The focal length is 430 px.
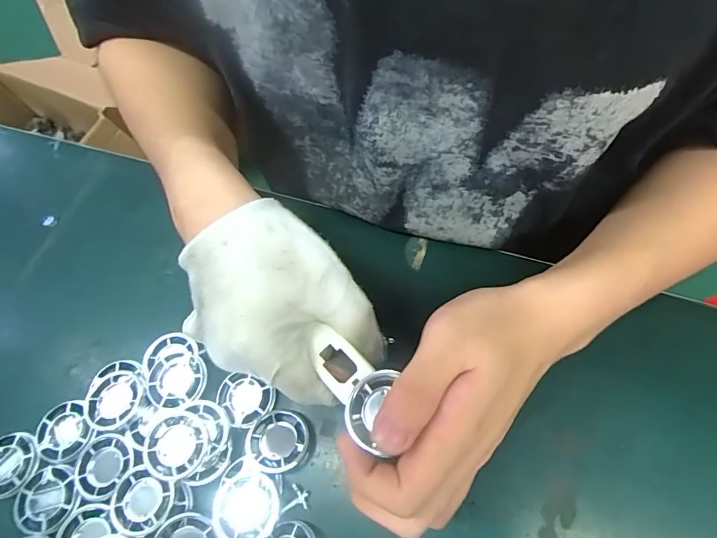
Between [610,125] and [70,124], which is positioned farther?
[70,124]

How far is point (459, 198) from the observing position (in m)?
0.296

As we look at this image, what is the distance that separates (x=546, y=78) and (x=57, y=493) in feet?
1.226

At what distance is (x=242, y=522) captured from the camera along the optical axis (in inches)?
10.07

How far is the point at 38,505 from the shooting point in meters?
0.286

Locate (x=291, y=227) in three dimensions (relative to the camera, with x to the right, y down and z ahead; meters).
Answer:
(-0.034, -0.022, 0.228)

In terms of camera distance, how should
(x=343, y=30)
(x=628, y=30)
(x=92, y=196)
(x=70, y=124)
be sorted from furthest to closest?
(x=70, y=124) → (x=92, y=196) → (x=343, y=30) → (x=628, y=30)

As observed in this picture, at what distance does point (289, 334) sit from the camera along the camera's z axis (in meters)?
0.214

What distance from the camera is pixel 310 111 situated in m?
0.269

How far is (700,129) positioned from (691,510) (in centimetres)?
23.0

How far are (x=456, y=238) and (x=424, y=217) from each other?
1.20 inches

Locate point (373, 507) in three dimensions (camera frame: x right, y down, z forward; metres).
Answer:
(0.008, 0.113, 0.203)

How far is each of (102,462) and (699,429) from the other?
385 mm

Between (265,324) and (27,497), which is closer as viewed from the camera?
(265,324)

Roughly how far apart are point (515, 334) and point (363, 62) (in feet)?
0.512

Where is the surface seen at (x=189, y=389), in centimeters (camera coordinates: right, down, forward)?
(-11.1, 8.0, 29.0)

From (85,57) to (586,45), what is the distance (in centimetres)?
112.9

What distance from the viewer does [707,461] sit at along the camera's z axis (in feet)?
0.822

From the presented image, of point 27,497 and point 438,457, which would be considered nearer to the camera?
point 438,457

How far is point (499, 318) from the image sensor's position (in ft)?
0.665

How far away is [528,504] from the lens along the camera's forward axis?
252mm

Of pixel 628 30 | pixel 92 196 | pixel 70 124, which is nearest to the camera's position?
pixel 628 30

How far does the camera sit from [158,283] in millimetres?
355
